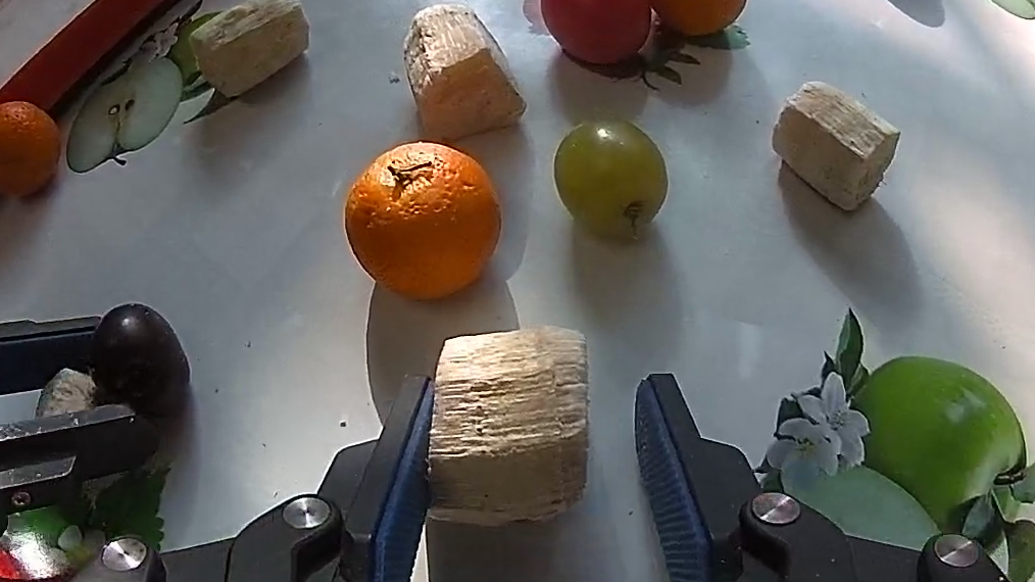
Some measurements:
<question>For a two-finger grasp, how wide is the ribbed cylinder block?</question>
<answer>2.6 cm</answer>
